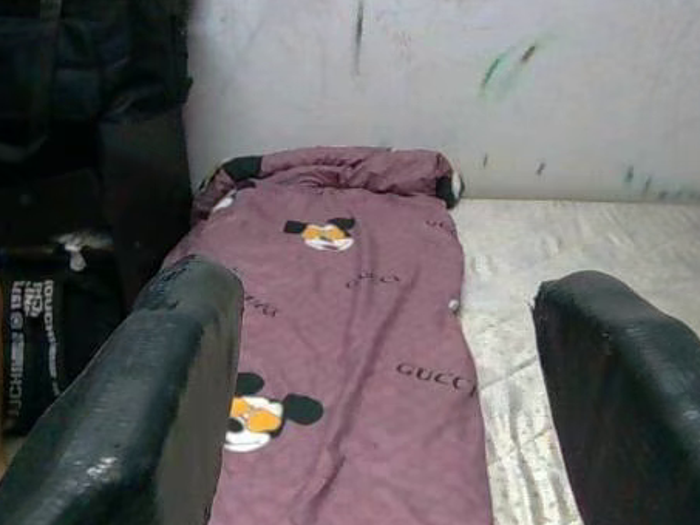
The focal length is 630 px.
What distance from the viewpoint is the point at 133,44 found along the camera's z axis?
1024mm

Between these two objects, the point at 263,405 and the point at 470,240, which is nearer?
the point at 263,405

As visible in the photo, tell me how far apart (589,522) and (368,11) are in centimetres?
133.8

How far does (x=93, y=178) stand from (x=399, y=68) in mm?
661

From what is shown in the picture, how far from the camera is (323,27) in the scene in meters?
1.33

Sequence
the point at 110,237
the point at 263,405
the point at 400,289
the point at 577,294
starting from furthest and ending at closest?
the point at 110,237 → the point at 400,289 → the point at 263,405 → the point at 577,294

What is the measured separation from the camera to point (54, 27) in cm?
96.2

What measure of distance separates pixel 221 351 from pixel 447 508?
1.797ft

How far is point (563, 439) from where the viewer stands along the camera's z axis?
0.312 feet

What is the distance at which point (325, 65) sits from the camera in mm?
1357

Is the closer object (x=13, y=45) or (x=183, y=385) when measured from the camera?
(x=183, y=385)

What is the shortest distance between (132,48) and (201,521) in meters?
1.08

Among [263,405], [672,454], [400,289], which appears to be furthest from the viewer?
[400,289]

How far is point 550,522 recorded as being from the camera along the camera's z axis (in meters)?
0.60

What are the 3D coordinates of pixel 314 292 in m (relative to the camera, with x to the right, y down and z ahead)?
(-0.056, 0.046, 0.966)

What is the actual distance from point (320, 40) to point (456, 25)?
28.4cm

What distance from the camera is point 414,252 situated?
1079 millimetres

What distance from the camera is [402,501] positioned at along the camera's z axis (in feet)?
1.92

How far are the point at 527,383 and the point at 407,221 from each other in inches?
18.25

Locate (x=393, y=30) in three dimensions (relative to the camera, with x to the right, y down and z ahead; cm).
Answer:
(8.9, -48.4, 131.2)

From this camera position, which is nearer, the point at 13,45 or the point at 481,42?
the point at 13,45

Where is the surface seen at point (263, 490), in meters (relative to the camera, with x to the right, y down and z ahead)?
(-0.084, 0.221, 0.608)

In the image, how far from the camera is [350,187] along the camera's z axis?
4.353 ft
